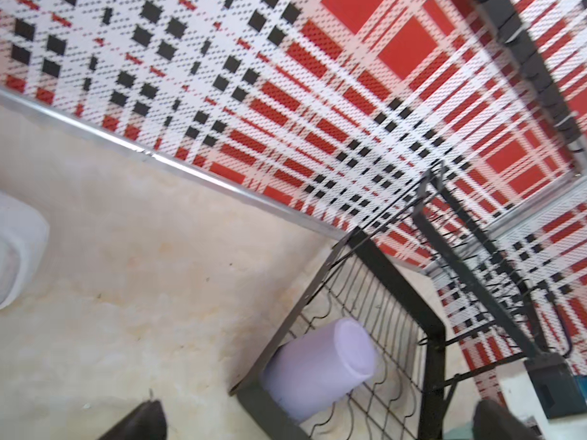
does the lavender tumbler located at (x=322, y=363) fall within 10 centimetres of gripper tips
no

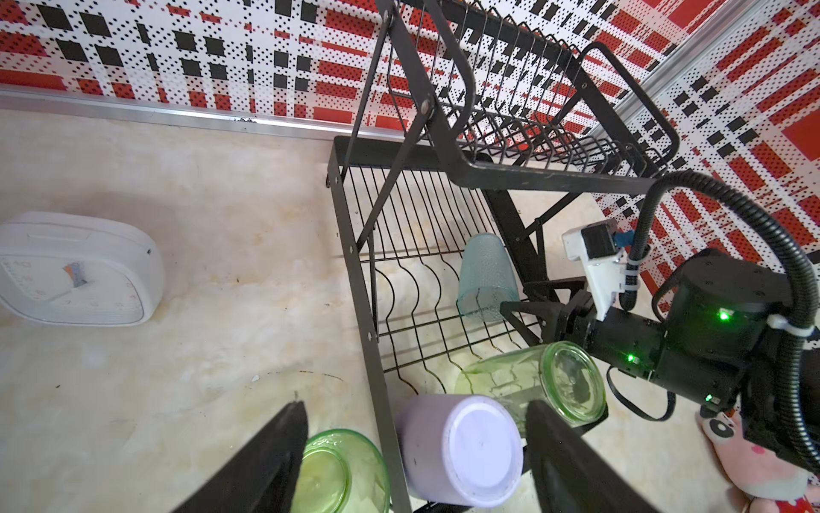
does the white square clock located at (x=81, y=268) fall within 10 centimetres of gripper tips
no

